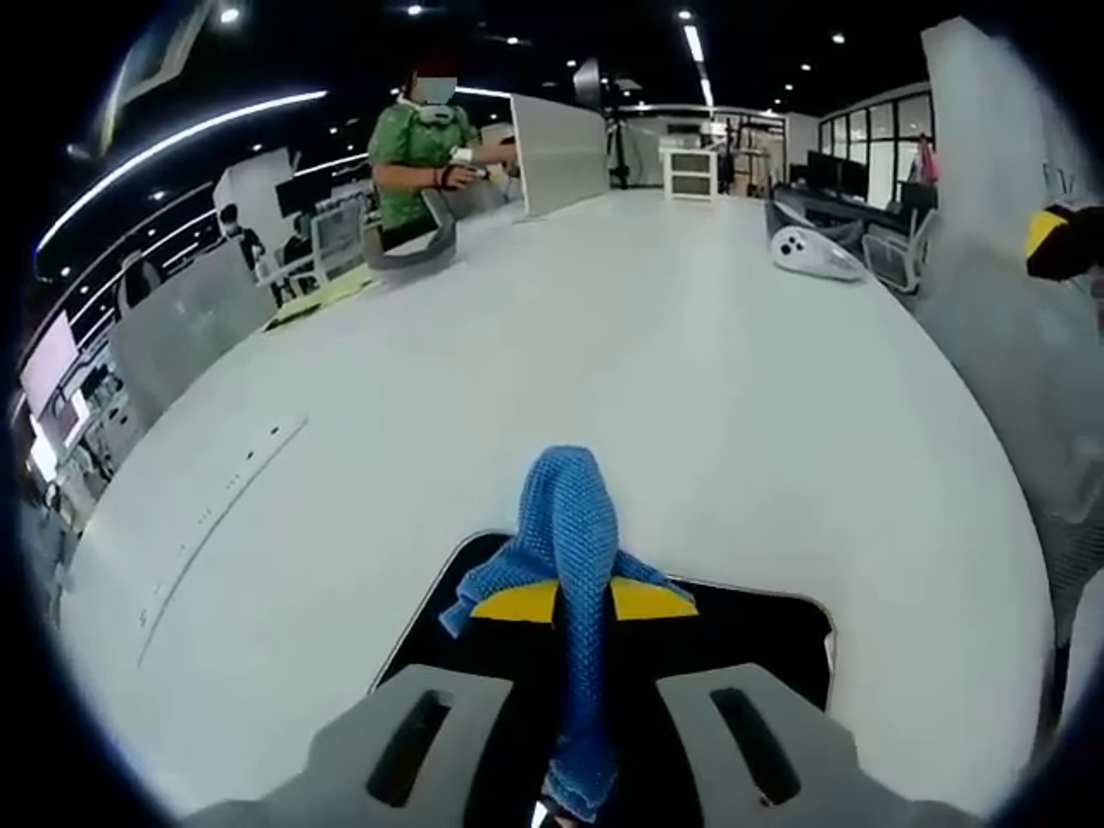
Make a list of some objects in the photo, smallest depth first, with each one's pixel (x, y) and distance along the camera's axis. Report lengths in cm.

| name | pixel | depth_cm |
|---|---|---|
| white game controller | [804, 250] | 38.0 |
| gray office chair | [337, 249] | 185.8 |
| black computer monitor | [821, 173] | 204.6 |

